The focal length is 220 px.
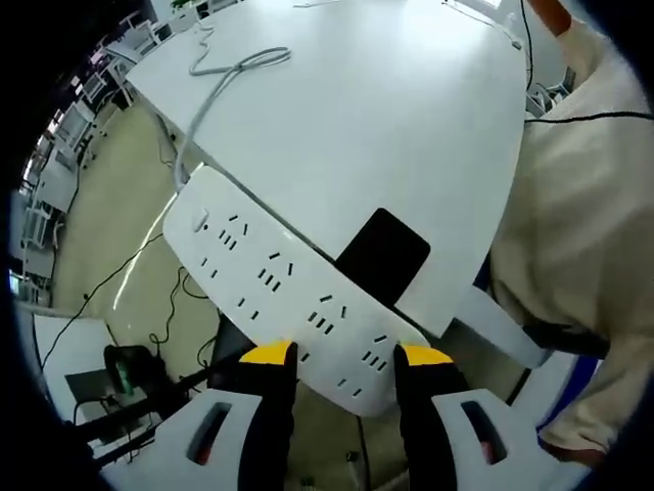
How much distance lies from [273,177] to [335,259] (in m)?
0.079

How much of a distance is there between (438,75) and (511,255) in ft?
0.914

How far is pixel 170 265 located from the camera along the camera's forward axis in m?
0.845

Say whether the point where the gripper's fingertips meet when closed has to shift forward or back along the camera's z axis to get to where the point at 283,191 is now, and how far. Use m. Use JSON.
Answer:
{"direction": "forward", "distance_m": 0.028}

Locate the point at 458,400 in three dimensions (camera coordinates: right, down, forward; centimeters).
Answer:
(3.9, 5.2, 5.0)

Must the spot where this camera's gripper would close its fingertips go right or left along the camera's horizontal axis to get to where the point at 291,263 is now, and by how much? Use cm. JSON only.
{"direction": "left", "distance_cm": 2.8}

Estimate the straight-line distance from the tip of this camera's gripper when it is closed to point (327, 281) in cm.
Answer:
3.0

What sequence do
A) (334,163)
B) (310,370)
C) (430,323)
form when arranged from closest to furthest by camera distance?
1. (310,370)
2. (430,323)
3. (334,163)

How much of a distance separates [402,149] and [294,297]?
0.143 meters

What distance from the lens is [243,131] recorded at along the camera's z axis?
165 mm

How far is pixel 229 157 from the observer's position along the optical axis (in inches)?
6.21

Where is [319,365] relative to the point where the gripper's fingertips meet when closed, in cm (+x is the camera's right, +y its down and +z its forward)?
(-1.1, 2.3, -0.7)

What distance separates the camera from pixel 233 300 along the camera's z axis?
124 mm

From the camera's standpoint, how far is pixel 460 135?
174 millimetres

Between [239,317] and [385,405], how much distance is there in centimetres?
11.3

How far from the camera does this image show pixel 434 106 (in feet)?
0.596

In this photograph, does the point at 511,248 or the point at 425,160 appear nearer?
the point at 425,160

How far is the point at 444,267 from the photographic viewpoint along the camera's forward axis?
145 millimetres

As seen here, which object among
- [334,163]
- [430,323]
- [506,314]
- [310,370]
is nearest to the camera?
[310,370]

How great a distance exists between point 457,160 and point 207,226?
8.48 inches

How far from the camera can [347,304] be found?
0.407ft

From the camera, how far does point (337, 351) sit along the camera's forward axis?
0.119 metres

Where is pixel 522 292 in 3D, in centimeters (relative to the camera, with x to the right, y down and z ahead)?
(27.5, 7.1, 23.4)

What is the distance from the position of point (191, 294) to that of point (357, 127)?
1.039 m

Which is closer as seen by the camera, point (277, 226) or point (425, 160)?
point (277, 226)

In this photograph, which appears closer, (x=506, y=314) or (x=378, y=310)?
(x=378, y=310)

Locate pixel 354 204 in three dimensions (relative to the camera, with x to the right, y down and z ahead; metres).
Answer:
(0.009, -0.030, 0.152)
